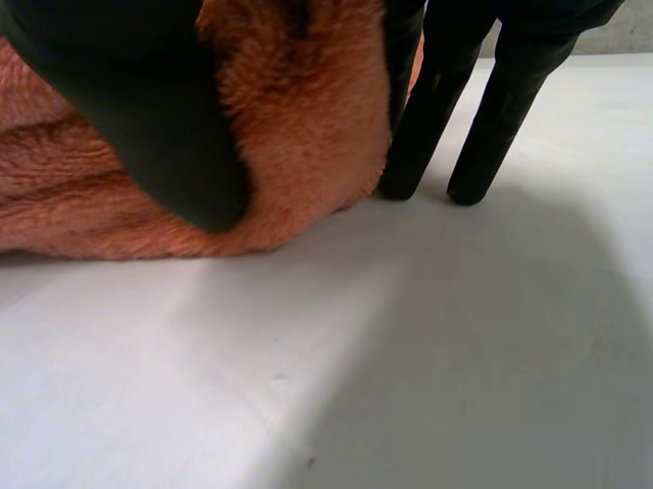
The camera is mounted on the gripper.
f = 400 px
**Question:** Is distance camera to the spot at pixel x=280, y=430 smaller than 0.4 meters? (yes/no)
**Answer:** Yes

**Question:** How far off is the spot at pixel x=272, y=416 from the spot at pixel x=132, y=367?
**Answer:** Straight line: 0.086 meters.

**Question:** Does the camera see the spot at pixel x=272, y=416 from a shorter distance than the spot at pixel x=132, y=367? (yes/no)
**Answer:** Yes

